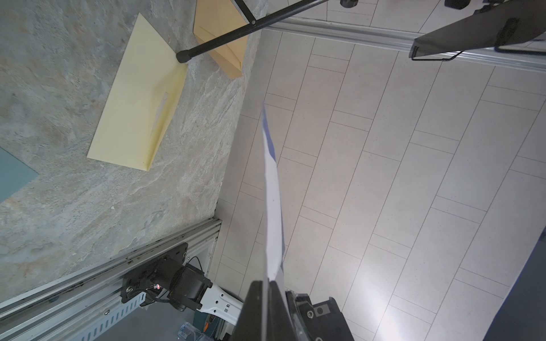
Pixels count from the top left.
the marble table at column 88, row 212 z-depth	31 centimetres.
range to point column 223, row 218	79 centimetres.
point column 345, row 204 depth from viewpoint	65 centimetres.
point column 136, row 300 z-depth	46 centimetres.
point column 78, row 90 vs point column 288, row 65 closest	Point column 78, row 90.
